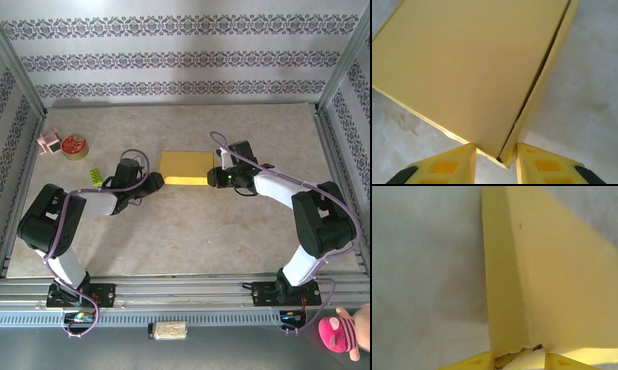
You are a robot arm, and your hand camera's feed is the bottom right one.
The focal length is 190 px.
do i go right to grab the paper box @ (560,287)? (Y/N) Y.
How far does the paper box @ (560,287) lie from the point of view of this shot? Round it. About 12 cm.
